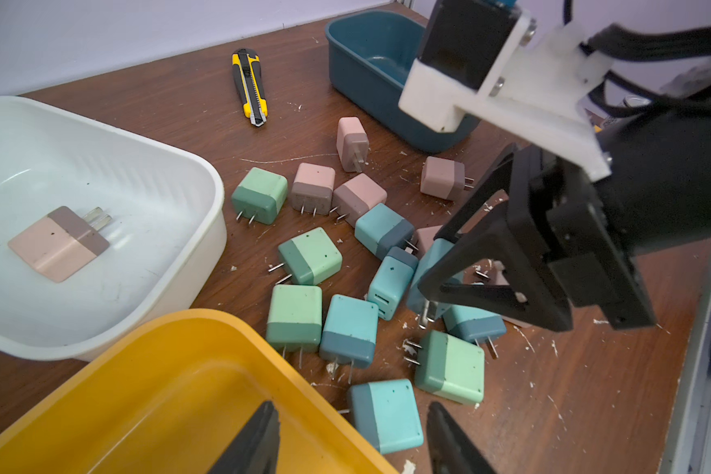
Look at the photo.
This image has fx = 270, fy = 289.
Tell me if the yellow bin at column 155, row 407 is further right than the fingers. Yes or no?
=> no
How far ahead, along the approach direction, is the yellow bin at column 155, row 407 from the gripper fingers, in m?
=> 0.060 meters
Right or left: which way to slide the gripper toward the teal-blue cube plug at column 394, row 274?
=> right
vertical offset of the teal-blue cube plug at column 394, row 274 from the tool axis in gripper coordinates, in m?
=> 0.030 meters down
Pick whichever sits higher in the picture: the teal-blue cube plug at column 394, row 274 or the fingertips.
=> the teal-blue cube plug at column 394, row 274
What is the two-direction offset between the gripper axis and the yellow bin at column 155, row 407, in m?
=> 0.132 meters left, 0.085 meters down
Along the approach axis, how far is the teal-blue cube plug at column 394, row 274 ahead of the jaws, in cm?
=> 13.0 centimeters
